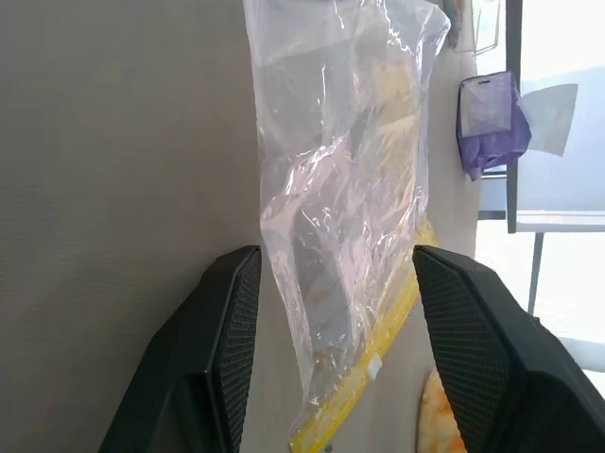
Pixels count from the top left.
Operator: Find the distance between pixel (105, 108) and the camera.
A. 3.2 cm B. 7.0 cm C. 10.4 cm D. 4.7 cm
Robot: B
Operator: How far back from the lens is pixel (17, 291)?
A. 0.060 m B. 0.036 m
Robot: A
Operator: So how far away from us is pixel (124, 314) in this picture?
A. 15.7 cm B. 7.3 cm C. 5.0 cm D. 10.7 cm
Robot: B
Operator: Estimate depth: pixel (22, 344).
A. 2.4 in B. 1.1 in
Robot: A
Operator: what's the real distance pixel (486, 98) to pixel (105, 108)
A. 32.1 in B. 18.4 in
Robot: B
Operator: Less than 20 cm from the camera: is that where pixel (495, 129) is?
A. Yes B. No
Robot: B
